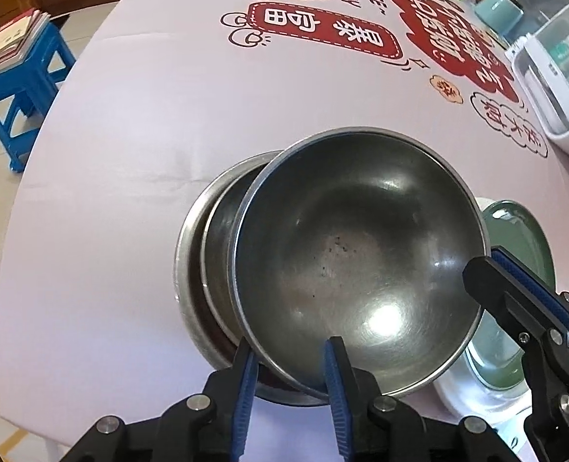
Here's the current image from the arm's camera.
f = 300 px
Would you say the surface at (x=159, y=226) is behind the surface at (x=294, y=304), depth-wise, from the camera's view? (Y/N)
=> Y.
Let me know how far beyond the surface at (x=346, y=254) the surface at (x=524, y=128) sits along the viewing direction. Tell me briefly.
=> The surface at (x=524, y=128) is 24.6 centimeters farther back.
The surface at (x=116, y=164) and the surface at (x=492, y=116): distance? Tell me briefly.
=> Straight line: 48.8 centimeters.
what is distance of the surface at (x=492, y=116) to the camera
Tell me briefly.
=> About 35.7 centimeters from the camera.
Depth reading at the surface at (x=116, y=164)? Tell me briefly.
=> I'd say 21.6 centimeters.
please estimate depth for the surface at (x=129, y=206)
Tell me briefly.
=> 20.8 centimeters.
Not the pixel distance, the real one: how far is the surface at (x=346, y=254) from the surface at (x=159, y=226)? Tell me briefly.
=> Around 14.0 centimeters.
